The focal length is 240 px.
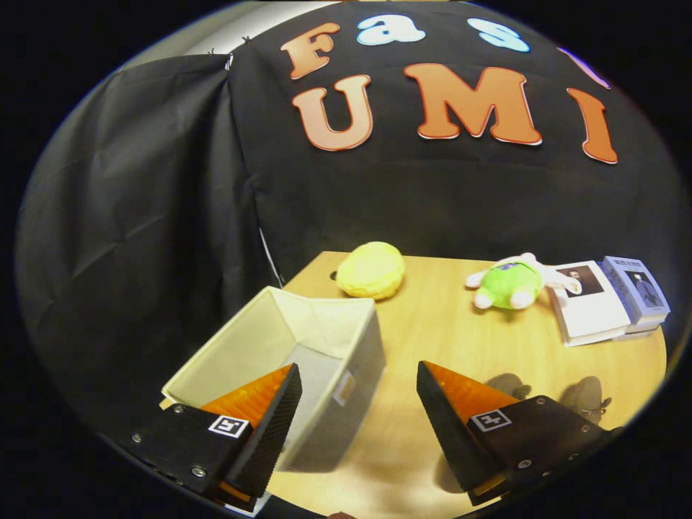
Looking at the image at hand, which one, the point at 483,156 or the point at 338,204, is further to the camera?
the point at 338,204

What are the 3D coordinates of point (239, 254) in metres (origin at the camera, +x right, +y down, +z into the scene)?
(-0.409, -0.024, 0.847)

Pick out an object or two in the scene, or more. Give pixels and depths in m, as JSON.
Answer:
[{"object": "wooden table", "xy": [451, 339], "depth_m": 0.371}, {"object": "green plush toy", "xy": [511, 283], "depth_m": 0.341}, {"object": "yellow plush ball", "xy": [370, 269], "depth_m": 0.487}, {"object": "open fabric storage box", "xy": [320, 346], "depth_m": 0.372}]

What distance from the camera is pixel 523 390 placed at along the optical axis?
0.22 m

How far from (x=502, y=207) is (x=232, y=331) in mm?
693

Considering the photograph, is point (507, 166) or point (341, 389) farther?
point (507, 166)

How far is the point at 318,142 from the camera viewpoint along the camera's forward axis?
0.71 meters

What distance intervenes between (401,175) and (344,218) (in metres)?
0.28

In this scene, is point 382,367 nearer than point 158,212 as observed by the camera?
Yes

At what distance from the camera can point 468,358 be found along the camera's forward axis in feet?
1.06

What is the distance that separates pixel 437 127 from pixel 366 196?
33.7 centimetres

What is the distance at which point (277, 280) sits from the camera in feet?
3.42

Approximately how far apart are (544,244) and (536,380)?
1.558ft

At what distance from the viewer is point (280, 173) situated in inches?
33.51

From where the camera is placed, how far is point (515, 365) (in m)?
0.27

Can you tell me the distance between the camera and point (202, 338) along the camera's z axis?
0.70m

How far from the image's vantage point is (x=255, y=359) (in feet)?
1.03

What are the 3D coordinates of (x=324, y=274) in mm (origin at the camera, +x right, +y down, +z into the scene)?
(-63, 52, 696)
